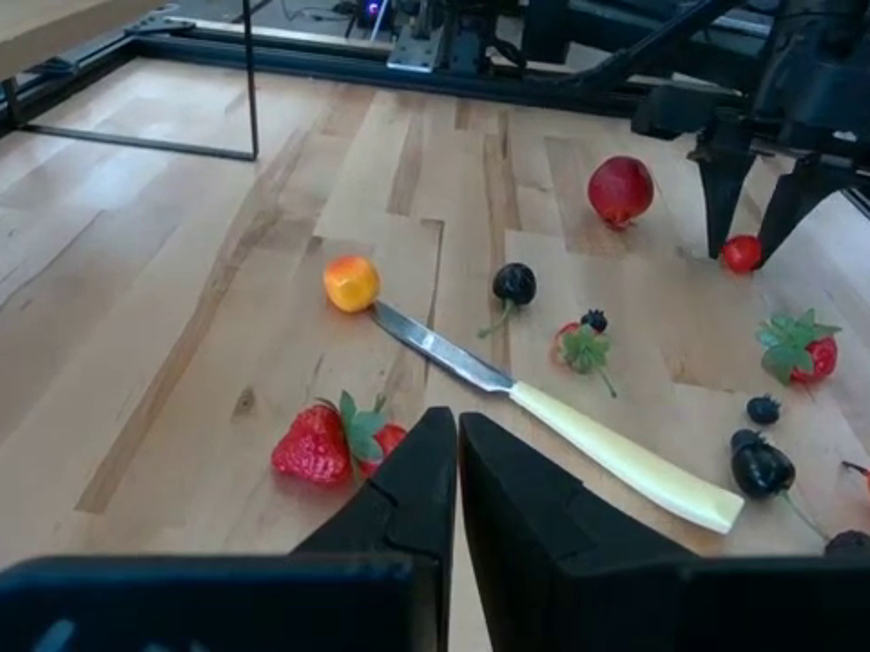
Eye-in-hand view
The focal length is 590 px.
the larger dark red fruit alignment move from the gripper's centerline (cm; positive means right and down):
(14.7, -0.9)
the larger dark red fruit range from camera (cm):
42.7
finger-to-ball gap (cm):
37.5
